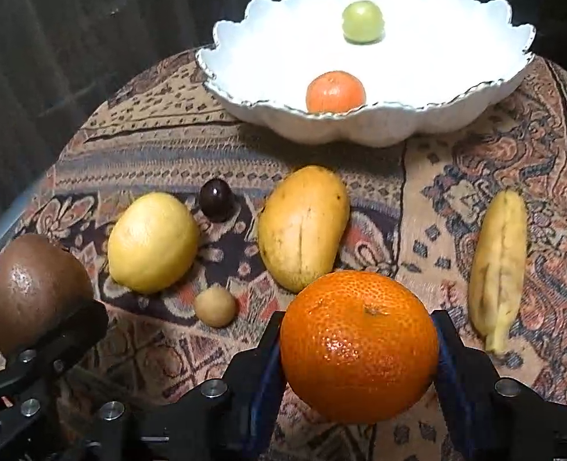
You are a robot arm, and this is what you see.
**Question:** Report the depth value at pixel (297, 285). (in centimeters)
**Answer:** The depth is 18.8 centimeters.

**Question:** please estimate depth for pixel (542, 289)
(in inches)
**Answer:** I'd estimate 6.2 inches.

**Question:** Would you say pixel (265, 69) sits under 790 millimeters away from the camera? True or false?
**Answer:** True.

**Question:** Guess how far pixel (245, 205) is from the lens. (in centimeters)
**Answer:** Roughly 25.1 centimeters from the viewpoint.

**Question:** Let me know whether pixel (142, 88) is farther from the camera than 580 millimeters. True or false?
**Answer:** False.

